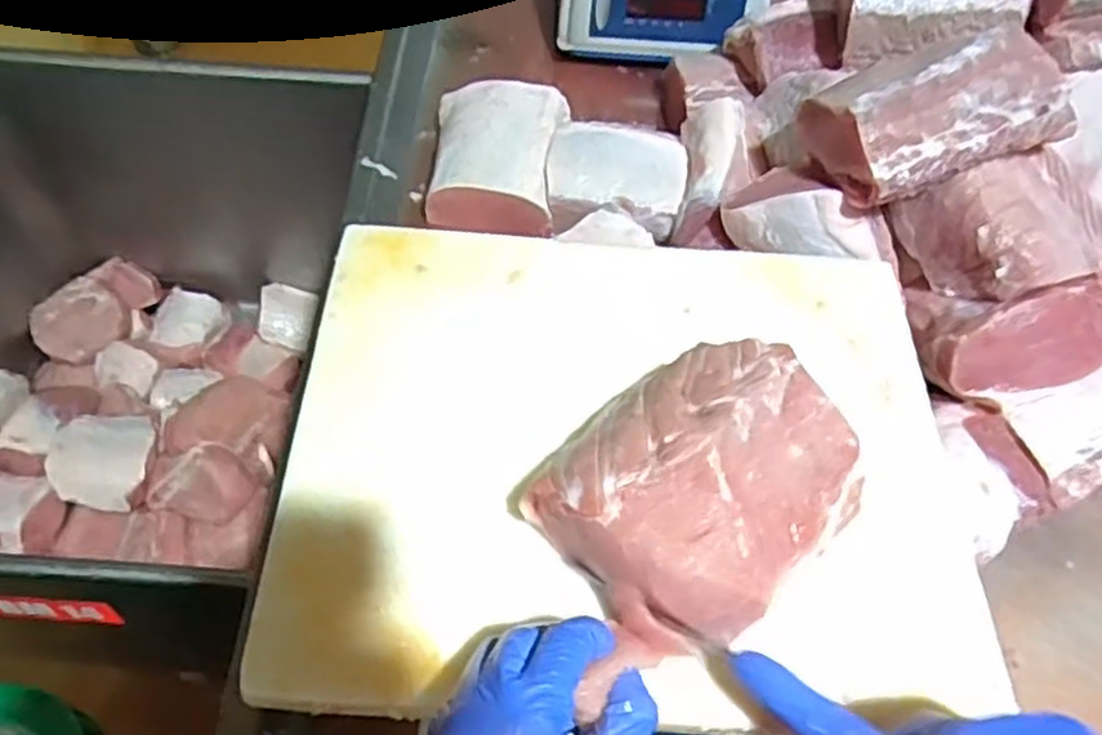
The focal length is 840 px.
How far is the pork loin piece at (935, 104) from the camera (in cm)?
65.7
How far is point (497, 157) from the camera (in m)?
0.797
